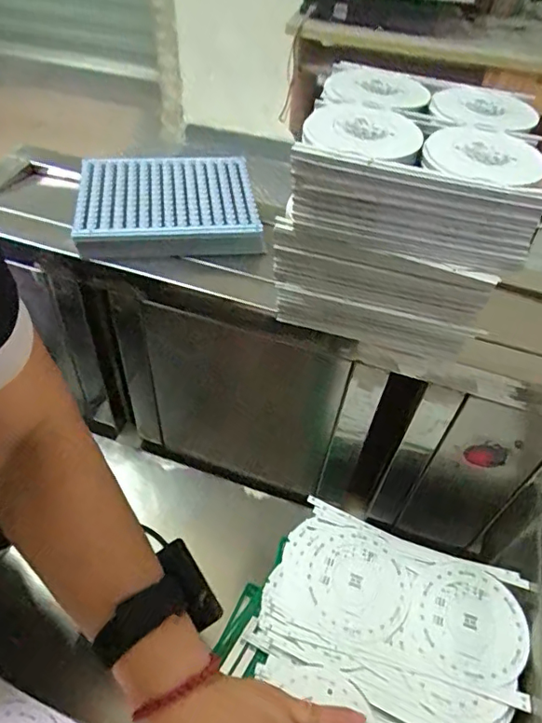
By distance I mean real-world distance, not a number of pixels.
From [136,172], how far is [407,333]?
0.295 meters

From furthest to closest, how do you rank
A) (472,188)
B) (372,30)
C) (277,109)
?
(277,109)
(372,30)
(472,188)

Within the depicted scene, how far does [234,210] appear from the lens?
44.7cm

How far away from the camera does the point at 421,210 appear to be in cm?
28.2

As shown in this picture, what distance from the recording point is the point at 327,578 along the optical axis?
45.9 cm

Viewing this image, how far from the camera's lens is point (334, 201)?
291 mm

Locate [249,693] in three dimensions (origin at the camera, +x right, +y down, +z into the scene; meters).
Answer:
(-0.015, 0.230, 0.361)

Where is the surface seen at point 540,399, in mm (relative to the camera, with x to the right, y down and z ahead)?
(196, 27, 380)

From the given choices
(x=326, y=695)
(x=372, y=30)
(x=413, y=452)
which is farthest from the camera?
(x=372, y=30)

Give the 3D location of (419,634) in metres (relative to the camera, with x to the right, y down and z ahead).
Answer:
(0.124, 0.228, 0.437)

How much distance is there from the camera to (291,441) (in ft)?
1.843

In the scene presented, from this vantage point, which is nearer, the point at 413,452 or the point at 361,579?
the point at 361,579

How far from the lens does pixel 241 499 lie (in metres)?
0.613

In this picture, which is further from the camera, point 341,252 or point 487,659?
point 487,659

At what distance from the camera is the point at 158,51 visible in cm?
248.8

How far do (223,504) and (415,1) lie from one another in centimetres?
236.8

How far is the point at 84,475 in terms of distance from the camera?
364 millimetres

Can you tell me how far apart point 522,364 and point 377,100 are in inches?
8.26

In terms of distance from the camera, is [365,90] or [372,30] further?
[372,30]

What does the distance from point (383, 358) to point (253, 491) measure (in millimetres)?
281

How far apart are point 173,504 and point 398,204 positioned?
1.530 ft

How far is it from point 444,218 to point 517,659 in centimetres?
36.6

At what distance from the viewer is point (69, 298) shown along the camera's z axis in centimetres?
47.9
